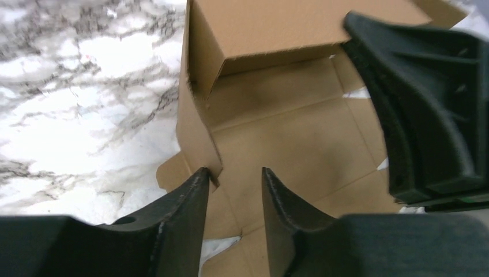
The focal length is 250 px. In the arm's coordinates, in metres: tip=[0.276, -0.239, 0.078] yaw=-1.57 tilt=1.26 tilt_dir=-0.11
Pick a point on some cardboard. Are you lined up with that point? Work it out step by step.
Cardboard: at (267, 115)
Spot straight below the gripper: (211, 190)
Error right in the picture ≈ 0.050 m
Error up in the picture ≈ 0.075 m
Picture right, in the arm's axes = (cos(yaw), sin(yaw)) = (cos(-1.57), sin(-1.57)) = (0.001, -1.000)
Picture up, in the arm's axes = (-sin(yaw), cos(yaw)) = (1.000, 0.001)
Move = error right × picture right + error up × picture up = 0.050 × (0.001, -1.000) + 0.075 × (1.000, 0.001) = (0.075, -0.050) m
New position = tip + move = (0.276, -0.239) + (0.075, -0.050) = (0.351, -0.289) m
Length of the move = √(0.075² + (-0.050)²) = 0.090 m
Lined up (within 0.02 m)? 0.090 ≥ 0.02, so no
